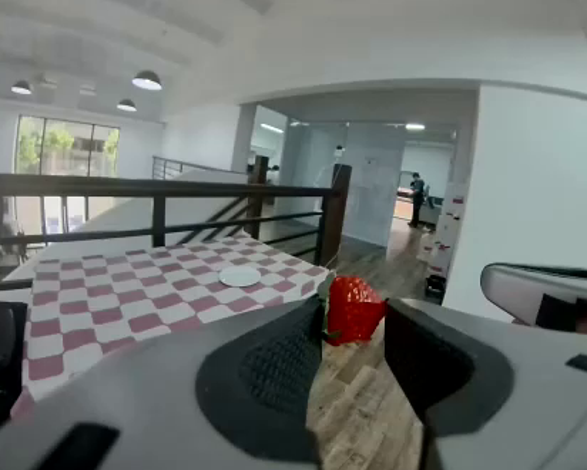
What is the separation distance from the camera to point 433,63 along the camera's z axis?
1194 mm

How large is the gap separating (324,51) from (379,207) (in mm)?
2775

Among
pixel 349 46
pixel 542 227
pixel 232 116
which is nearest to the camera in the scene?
pixel 542 227

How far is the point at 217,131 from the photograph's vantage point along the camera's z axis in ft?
12.410

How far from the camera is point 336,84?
1891 mm

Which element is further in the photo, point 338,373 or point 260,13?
point 260,13

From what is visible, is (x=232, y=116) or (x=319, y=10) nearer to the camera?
(x=319, y=10)

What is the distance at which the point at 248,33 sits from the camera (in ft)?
8.919

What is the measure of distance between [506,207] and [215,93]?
14.885 ft

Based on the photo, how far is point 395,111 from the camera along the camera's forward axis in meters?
2.933

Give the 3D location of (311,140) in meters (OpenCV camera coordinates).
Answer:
(0.339, -2.129, 4.553)

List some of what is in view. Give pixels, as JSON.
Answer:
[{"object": "strawberry", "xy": [356, 306]}]

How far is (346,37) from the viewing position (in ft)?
5.463

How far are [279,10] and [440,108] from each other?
9.835 feet

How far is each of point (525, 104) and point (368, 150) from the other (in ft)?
9.803

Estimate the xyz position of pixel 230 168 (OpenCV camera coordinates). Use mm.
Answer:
(-1120, -1100, 3639)

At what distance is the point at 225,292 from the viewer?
2.379 feet

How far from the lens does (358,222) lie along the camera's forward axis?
13.327 feet
